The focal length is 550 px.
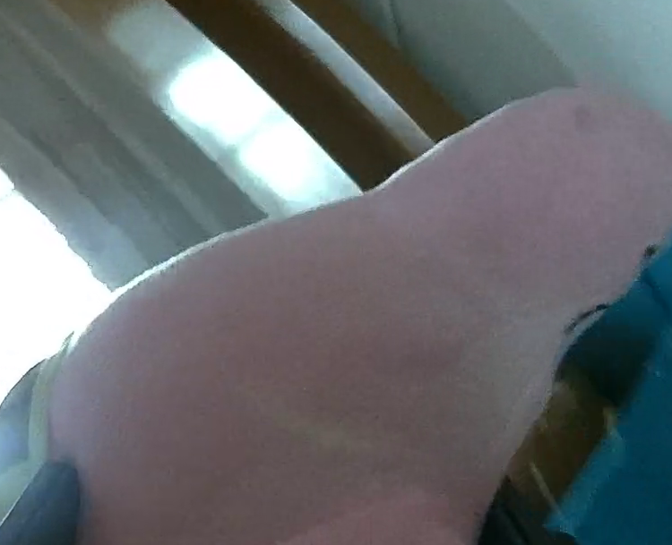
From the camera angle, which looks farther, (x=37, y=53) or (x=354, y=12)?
(x=37, y=53)

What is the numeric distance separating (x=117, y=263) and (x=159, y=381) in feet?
4.42

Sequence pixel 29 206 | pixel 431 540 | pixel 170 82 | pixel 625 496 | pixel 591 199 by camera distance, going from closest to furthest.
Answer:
pixel 431 540
pixel 591 199
pixel 625 496
pixel 170 82
pixel 29 206

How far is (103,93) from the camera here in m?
1.41

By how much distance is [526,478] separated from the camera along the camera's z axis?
16.88 inches

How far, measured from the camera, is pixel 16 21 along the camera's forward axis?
1352 millimetres

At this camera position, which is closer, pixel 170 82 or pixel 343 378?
pixel 343 378

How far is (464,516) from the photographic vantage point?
0.304 feet

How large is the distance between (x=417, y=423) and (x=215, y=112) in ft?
2.52

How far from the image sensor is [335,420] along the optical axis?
0.10m

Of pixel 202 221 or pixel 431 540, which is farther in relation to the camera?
pixel 202 221

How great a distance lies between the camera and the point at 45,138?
1334mm

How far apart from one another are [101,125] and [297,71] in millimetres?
978

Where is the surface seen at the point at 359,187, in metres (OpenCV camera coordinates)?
(0.030, -0.105, 0.679)

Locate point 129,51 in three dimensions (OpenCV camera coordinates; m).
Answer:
(-0.336, -0.381, 0.831)

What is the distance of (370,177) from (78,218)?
96.0cm

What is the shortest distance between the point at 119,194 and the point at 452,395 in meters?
1.43

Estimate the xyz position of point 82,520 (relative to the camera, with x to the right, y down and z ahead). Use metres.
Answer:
(-0.050, 0.049, 0.093)

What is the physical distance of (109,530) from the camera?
9.0 centimetres

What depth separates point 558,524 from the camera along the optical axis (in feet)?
0.70

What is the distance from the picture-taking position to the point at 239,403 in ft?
0.31

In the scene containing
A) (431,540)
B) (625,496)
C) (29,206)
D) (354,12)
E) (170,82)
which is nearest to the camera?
(431,540)
